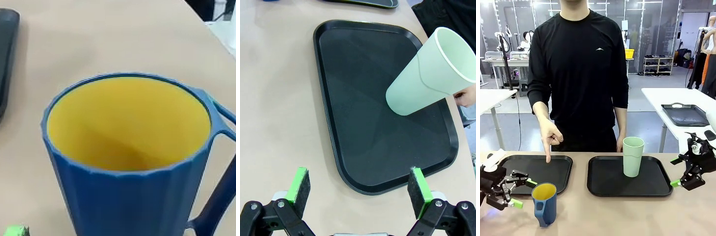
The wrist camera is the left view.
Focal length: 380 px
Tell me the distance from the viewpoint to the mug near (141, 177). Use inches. That's 5.4 in.
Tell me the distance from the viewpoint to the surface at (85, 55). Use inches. That's 18.4 in.
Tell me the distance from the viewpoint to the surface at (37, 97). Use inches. That's 15.5 in.
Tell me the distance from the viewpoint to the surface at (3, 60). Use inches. That's 18.0 in.
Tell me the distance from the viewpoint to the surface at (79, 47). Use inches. That's 19.2 in.
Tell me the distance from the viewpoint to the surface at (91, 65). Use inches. That's 17.7 in.
